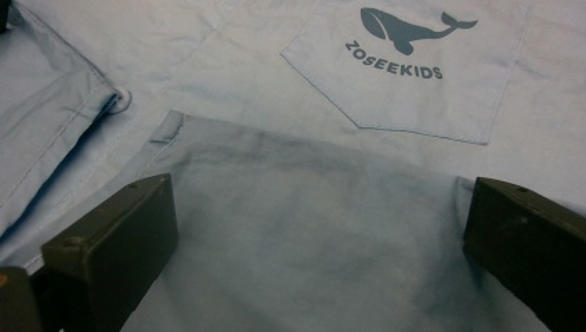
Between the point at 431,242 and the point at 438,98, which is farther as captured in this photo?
the point at 438,98

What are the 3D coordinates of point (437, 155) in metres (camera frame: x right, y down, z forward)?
(0.051, -0.004, 0.106)

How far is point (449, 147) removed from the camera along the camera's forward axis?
108 millimetres

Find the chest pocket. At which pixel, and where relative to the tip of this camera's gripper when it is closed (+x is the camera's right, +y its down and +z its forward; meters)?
(408, 76), offset (0.038, -0.042, 0.008)

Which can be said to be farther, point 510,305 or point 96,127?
point 96,127

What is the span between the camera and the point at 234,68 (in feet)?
0.402

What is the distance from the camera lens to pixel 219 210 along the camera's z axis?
0.325 ft

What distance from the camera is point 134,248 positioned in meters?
0.065

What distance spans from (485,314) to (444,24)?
11.6cm

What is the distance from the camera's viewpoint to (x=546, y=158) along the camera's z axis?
0.346 feet

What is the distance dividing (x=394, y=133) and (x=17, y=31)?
0.166 m

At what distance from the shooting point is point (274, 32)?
5.13 inches

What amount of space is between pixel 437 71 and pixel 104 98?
0.132m

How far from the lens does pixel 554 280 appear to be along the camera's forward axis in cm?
6.1

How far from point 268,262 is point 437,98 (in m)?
0.088

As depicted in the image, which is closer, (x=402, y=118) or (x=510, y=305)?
(x=510, y=305)

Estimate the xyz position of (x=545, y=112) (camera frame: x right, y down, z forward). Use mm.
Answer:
(96, -20, 113)

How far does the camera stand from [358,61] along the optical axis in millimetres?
124
